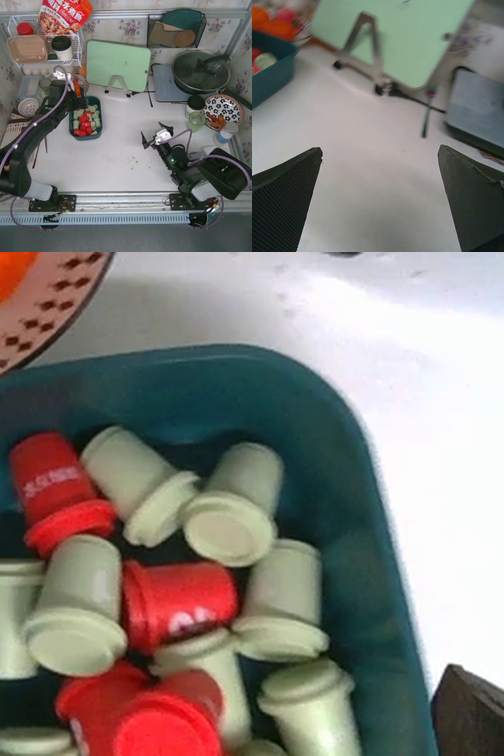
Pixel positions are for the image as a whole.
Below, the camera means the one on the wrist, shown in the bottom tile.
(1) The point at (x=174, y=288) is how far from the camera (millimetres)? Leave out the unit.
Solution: 356
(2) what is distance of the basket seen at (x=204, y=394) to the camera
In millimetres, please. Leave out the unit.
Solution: 304
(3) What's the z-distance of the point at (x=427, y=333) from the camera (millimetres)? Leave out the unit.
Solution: 379
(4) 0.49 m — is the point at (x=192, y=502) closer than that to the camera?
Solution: Yes.
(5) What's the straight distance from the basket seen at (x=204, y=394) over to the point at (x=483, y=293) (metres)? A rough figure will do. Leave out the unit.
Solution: 0.16
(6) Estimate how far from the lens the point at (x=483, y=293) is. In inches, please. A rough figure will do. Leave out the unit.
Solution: 15
